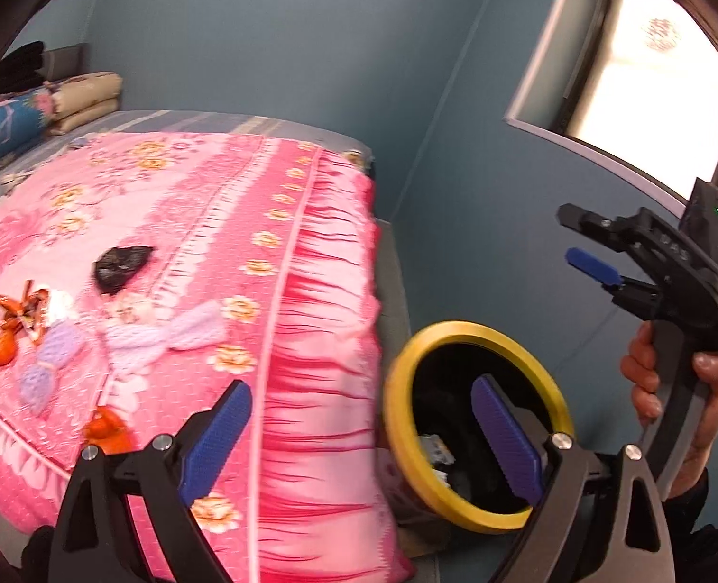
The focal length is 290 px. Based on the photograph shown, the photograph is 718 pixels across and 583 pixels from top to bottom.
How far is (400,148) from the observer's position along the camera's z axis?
5.105 ft

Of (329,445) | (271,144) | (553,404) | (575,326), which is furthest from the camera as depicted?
(271,144)

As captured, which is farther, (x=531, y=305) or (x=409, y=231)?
(x=409, y=231)

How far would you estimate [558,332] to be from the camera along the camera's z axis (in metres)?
0.454

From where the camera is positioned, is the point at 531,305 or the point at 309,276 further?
the point at 531,305

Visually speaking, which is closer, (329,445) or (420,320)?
(329,445)

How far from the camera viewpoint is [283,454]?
9.56 inches

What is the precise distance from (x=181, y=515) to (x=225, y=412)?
0.047 m

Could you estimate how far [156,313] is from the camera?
12.38 inches

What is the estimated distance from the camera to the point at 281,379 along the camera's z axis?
30.7 cm

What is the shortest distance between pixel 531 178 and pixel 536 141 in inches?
4.59

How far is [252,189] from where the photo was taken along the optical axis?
0.616 metres

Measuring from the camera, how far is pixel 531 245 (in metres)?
0.583

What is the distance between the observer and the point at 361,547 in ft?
0.647

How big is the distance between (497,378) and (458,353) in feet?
0.286

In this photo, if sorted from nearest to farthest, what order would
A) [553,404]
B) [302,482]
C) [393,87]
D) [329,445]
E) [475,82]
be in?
[302,482], [329,445], [553,404], [475,82], [393,87]

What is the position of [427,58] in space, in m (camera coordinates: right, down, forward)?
(0.367, -1.288, 1.191)

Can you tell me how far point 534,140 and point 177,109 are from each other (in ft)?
6.257

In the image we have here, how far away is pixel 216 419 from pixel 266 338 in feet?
0.889

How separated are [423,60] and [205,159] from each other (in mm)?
1294

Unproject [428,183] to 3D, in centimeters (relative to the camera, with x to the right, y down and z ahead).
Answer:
(33.9, -53.5, 135.0)

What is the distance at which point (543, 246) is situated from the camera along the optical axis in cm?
54.1

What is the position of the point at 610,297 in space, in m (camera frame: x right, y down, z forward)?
(0.415, 0.006, 0.349)
